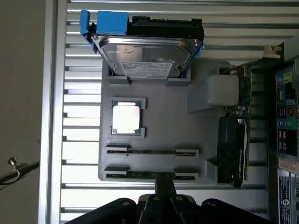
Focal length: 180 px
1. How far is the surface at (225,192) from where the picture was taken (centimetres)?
That's 31.0 centimetres.
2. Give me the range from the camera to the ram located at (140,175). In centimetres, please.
Depth: 28.9 centimetres.
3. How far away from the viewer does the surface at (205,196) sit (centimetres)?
31.0 centimetres, roughly.
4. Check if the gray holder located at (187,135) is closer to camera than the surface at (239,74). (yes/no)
No.
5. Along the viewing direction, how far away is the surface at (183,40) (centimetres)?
I'd say 16.2 centimetres.
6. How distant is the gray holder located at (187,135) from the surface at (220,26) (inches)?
Looks like 8.0 inches.
